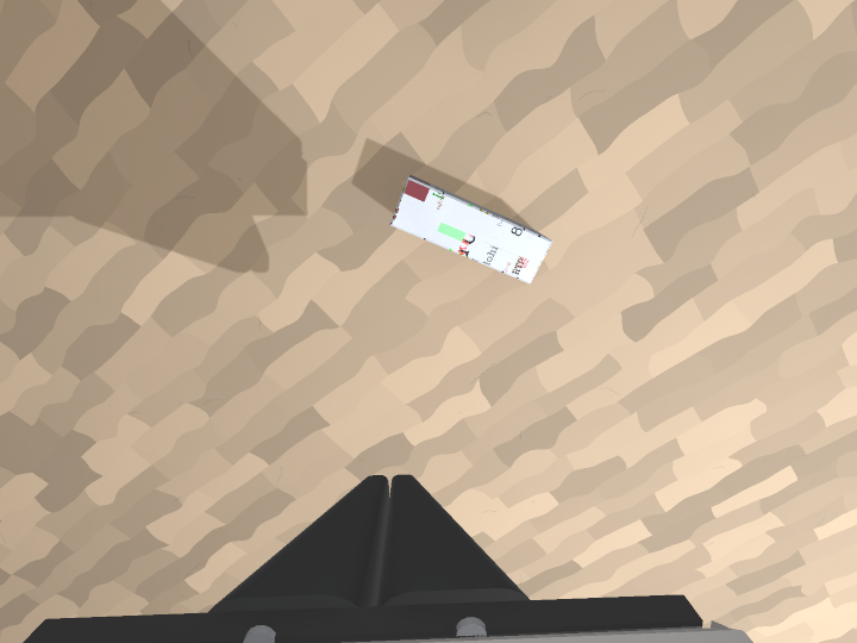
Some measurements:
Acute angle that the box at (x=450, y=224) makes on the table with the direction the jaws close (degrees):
24
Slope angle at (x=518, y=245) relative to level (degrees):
0
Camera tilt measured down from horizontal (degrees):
69
